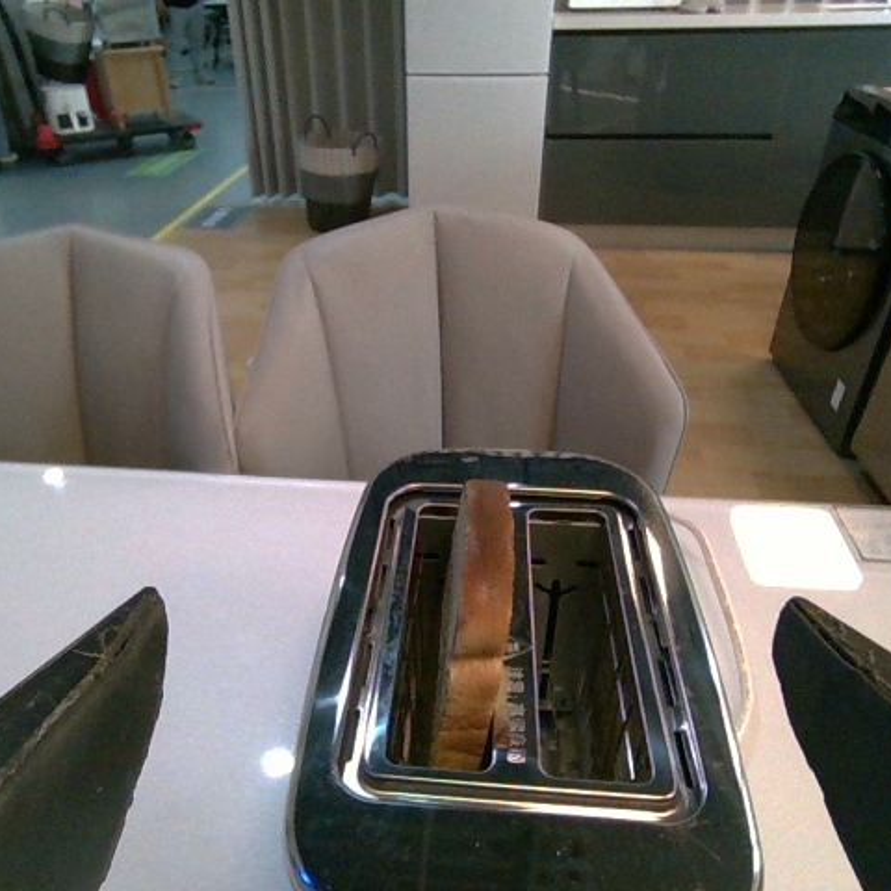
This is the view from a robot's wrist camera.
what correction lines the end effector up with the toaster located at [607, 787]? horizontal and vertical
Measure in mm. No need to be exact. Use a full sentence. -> You point straight at the toaster after moving 57 millimetres right and 145 millimetres down.
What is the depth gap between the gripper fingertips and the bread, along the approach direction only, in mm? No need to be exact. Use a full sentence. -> Along the tool axis, the bread sits beyond the tool tip by 134 millimetres.
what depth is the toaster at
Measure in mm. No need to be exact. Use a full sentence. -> Along the camera's viewing axis, the toaster is 240 millimetres out.
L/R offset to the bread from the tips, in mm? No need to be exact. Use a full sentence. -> Measured left/right from the fingertips, the bread sits 18 millimetres right.
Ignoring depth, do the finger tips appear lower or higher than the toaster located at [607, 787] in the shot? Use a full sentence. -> In the shot, the finger tips appear higher than the toaster located at [607, 787].
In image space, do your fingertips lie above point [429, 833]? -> Yes.
